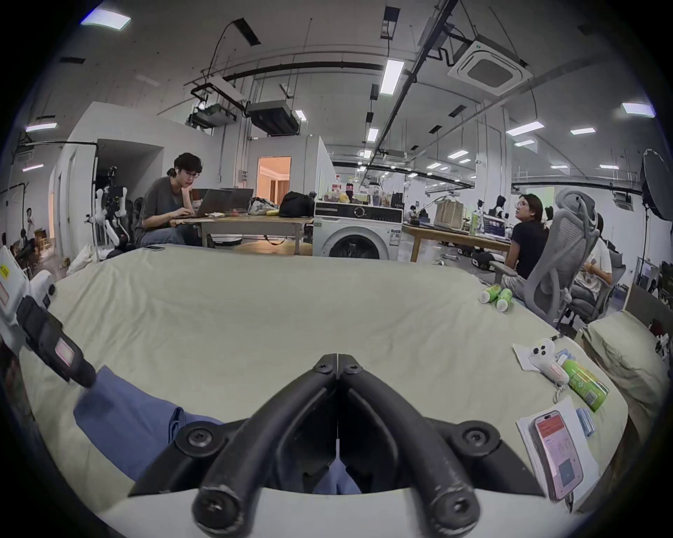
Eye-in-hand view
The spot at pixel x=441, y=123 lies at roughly 230.5 inches from the camera.
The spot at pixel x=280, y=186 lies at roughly 245.1 inches from the camera.
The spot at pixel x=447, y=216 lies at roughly 49.0 inches from the camera.
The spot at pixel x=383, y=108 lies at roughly 224.0 inches from the camera.
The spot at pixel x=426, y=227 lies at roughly 48.7 inches from the camera.
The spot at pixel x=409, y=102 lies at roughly 199.9 inches from the camera.
